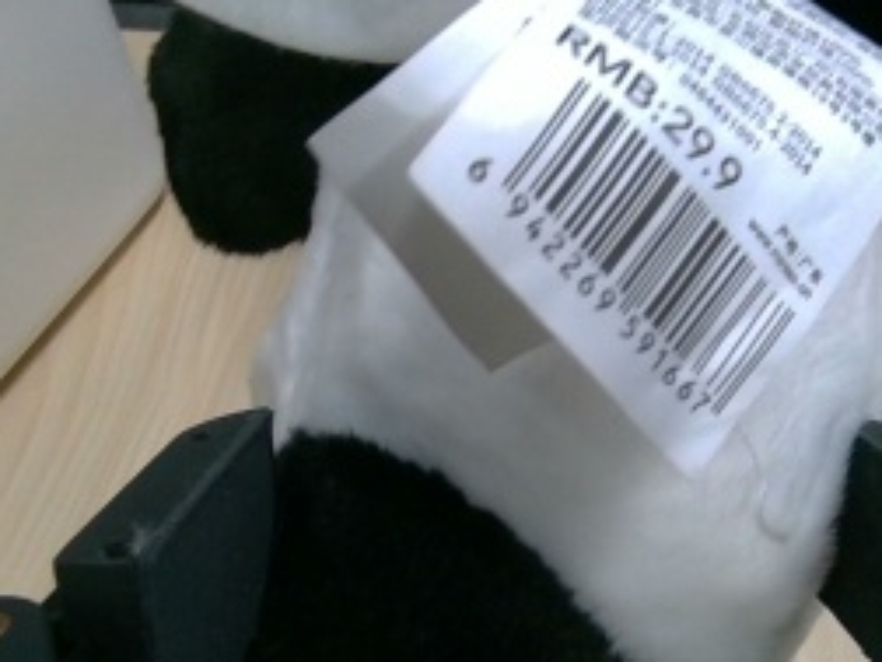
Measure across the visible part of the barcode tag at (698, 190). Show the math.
Actual size: about 5.2 cm
Opposite edges: (512, 43), (828, 293)
Size in pixels = sqrt((828 - 512)^2 + (293 - 43)^2) = 403 px
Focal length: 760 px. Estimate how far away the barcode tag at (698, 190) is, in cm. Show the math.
Depth = focal length * actual size / size in pixels = 760 * 5.2 / 403 = 9.8 cm
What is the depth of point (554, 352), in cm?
10.0
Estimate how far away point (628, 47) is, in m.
0.09
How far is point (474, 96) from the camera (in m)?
0.09
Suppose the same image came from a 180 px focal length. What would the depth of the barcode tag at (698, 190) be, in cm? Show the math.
Depth = focal length * actual size / size in pixels = 180 * 5.2 / 403 = 2.3 cm
